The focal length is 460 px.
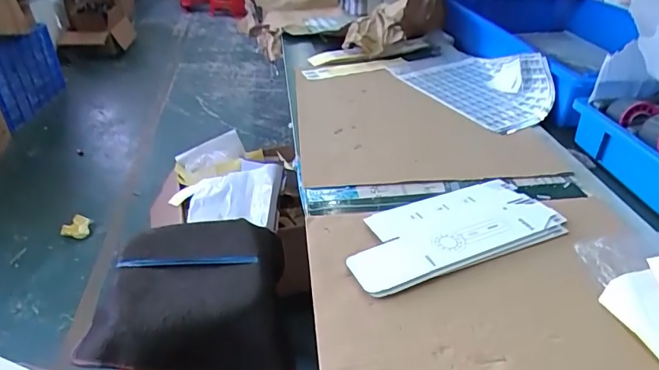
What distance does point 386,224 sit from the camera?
1.857 feet

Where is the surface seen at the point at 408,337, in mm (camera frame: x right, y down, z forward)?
(77, 149, 447)

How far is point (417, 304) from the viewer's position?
48.4 centimetres

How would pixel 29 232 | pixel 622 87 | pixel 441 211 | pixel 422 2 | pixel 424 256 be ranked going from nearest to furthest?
pixel 424 256
pixel 441 211
pixel 622 87
pixel 422 2
pixel 29 232

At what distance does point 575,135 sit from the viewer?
80.9 cm

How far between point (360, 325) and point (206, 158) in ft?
3.94

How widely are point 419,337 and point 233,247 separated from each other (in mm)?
642

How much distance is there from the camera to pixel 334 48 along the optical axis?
3.929 ft

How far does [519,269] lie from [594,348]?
0.11 meters

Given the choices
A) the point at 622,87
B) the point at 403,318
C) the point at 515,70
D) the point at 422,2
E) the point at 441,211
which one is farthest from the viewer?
the point at 422,2

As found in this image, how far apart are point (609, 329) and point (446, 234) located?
0.19m

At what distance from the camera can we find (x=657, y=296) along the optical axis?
0.47m

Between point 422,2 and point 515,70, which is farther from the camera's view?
point 422,2

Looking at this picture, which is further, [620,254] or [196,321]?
[196,321]

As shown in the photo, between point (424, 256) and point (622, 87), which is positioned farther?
point (622, 87)

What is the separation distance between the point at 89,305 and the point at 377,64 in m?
1.16

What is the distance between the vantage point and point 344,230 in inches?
22.77

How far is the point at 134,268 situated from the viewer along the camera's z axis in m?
0.89

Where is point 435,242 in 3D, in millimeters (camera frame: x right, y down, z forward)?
(125, 68, 539)

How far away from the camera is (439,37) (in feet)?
3.92

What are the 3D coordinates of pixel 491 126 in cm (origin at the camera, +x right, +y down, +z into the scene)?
(29.1, -10.6, 81.8)

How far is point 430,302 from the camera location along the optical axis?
19.08 inches

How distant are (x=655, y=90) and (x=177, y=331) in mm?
889
